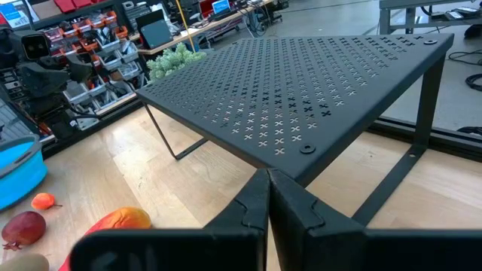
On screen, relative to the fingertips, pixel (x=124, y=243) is lower.
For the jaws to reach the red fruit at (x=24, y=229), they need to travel 0.326m left, 0.192m down and 0.181m forward.
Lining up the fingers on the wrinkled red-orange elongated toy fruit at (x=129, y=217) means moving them 0.143m left and 0.132m down.
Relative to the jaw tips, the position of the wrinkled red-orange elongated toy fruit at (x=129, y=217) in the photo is lower.
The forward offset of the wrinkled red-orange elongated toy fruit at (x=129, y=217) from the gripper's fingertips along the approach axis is 0.135m.
